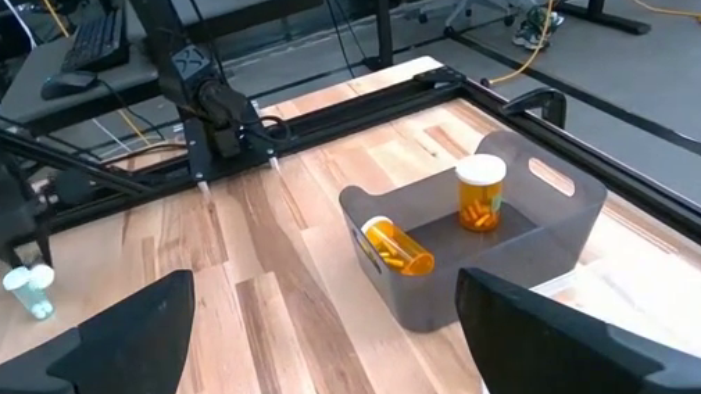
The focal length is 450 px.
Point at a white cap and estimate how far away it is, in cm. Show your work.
Position in the image: (480, 169)
Endpoints: (455, 169), (505, 169)
Apparent size = 505 - 455 = 50 px
Physical size ≈ 4.6 cm
Depth = focal length * physical size / apparent size = 450 * 4.6 / 50 = 41.4 cm
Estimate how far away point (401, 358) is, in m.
0.38
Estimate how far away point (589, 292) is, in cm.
38.7
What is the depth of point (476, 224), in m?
0.46
